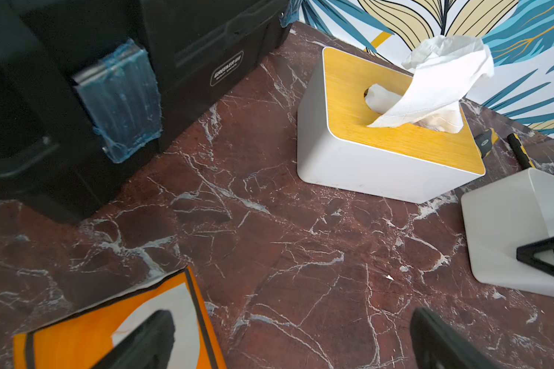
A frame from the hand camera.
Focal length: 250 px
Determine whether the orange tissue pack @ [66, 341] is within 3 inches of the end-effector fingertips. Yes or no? No.
